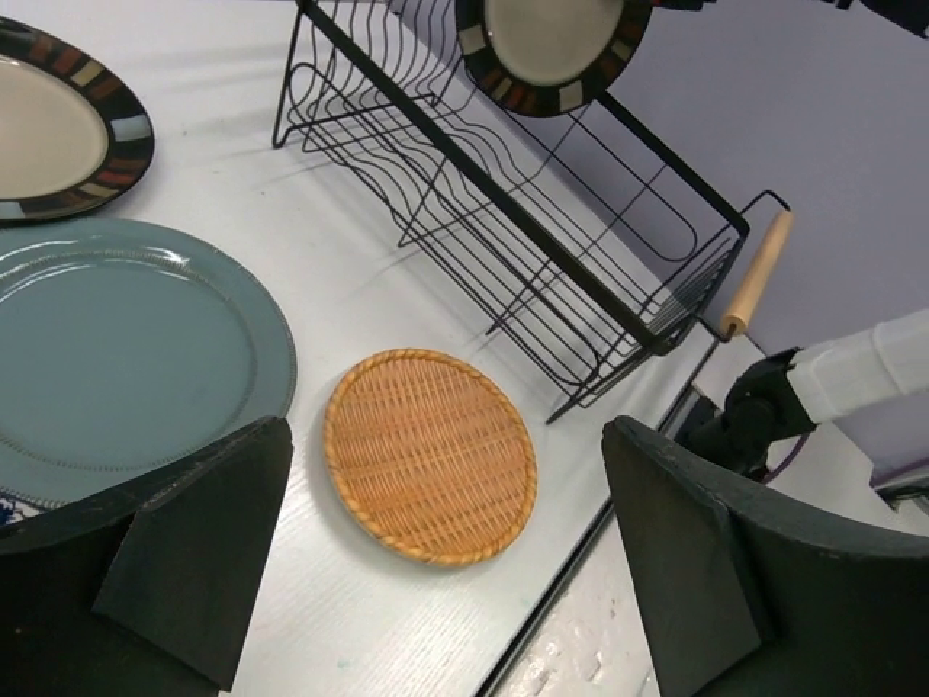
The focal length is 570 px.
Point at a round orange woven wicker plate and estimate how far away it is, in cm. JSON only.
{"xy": [430, 456], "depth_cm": 43.9}
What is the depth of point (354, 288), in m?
0.508
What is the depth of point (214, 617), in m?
0.103
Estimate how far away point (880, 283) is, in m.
0.692
